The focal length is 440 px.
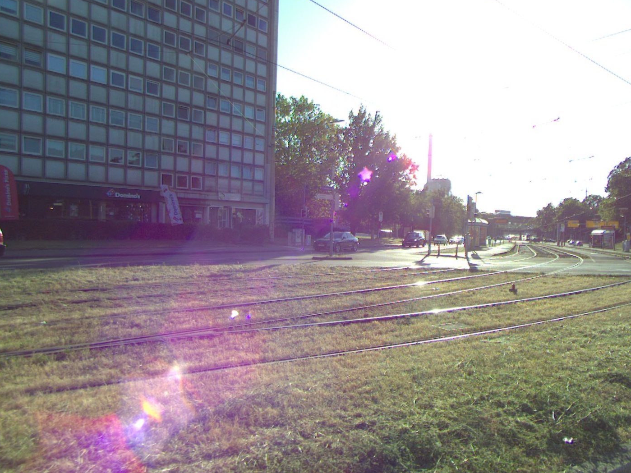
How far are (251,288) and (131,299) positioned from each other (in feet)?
8.62

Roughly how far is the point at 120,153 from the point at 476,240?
3351cm

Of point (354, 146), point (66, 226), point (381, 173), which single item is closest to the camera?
point (66, 226)

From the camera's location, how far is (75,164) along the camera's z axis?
1305 inches

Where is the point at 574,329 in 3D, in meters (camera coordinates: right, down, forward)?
(3.87, 1.33, 6.64)

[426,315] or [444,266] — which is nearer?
[426,315]

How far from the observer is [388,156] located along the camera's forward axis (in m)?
60.1

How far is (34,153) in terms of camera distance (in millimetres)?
31148

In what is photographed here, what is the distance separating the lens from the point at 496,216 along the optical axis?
55868mm

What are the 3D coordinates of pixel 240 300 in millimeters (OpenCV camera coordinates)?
(-1411, 1143, 8352)

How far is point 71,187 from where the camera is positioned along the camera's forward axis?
108 ft

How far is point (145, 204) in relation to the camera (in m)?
37.8

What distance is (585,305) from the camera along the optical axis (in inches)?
368

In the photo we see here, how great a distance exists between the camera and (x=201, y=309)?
7.50 metres

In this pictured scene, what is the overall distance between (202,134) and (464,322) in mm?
37373

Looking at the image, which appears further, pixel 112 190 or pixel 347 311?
pixel 112 190

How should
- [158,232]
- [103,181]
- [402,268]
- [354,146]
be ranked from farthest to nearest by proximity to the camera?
[354,146]
[103,181]
[158,232]
[402,268]

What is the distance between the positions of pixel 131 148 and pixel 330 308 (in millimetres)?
33048

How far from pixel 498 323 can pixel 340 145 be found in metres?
52.0

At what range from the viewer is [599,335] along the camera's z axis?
6145 millimetres

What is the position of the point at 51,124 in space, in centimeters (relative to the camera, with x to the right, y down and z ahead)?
(-1902, -775, 3184)

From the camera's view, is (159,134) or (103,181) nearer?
(103,181)

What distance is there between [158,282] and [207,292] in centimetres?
198
